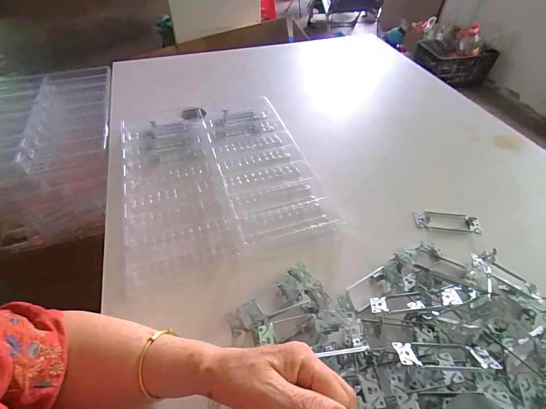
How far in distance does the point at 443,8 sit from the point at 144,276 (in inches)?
107.57

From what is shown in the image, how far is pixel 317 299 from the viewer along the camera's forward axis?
40.7cm

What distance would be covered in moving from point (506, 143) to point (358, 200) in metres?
0.377

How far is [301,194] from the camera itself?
22.33 inches

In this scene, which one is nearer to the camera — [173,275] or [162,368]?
[162,368]

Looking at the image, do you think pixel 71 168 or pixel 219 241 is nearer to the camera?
pixel 219 241

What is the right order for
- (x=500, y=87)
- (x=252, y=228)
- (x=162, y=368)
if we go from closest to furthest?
(x=162, y=368)
(x=252, y=228)
(x=500, y=87)

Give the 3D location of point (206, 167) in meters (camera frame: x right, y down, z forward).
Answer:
(-0.134, -0.073, 0.611)

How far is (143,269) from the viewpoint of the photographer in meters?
0.459

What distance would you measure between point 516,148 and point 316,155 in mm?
422

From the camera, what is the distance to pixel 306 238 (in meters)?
0.500

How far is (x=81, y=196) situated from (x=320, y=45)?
845mm

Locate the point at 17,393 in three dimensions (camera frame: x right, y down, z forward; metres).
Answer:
(-0.223, 0.165, 0.267)

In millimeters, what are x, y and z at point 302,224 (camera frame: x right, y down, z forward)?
(50, 33, 516)

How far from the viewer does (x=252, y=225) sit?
0.513m

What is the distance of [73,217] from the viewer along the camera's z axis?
802 mm

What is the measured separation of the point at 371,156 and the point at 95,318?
55.3 centimetres

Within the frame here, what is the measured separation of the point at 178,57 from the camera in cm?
97.6

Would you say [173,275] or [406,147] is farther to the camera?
[406,147]

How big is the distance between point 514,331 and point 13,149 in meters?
0.941

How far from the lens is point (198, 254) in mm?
469

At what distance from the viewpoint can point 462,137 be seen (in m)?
0.693

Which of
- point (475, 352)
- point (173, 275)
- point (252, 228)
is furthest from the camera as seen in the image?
point (252, 228)
